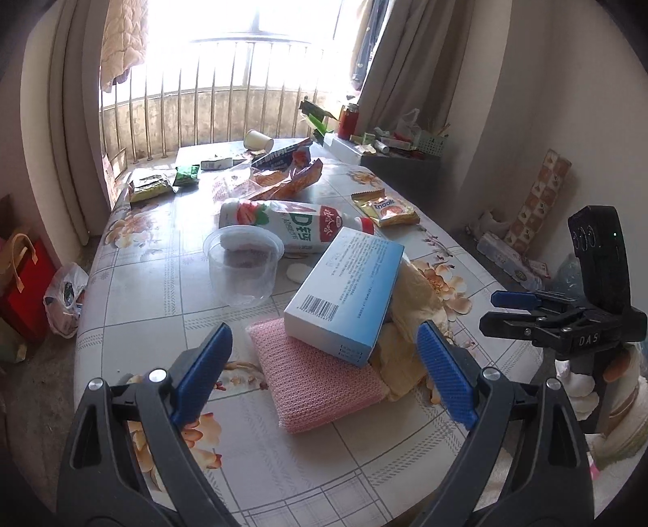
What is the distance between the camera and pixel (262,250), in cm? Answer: Approximately 24.5 cm.
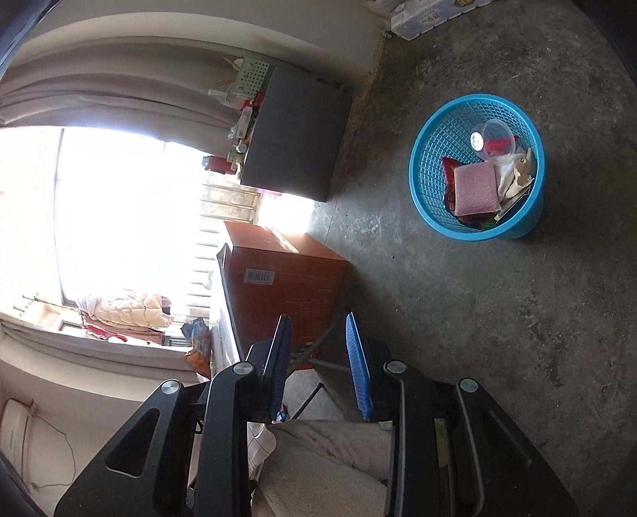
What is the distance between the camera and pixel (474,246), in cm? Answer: Approximately 47.5 cm.
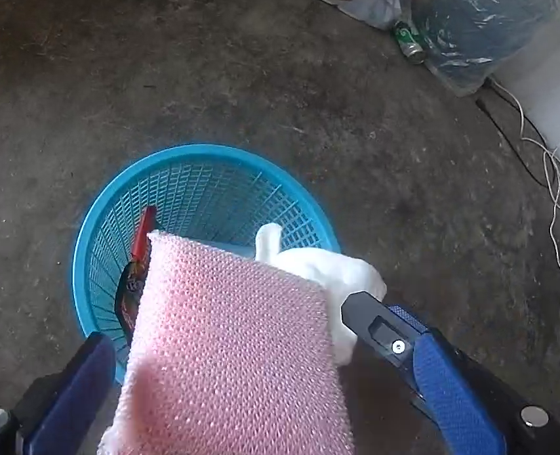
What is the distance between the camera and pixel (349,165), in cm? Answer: Approximately 71.0 cm.
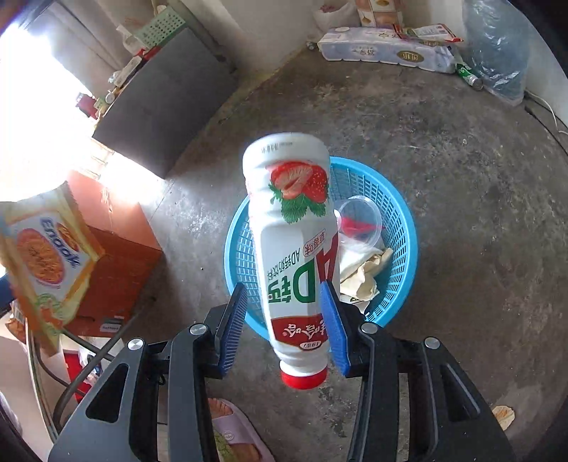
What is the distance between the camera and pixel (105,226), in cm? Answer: Approximately 52.3 cm.
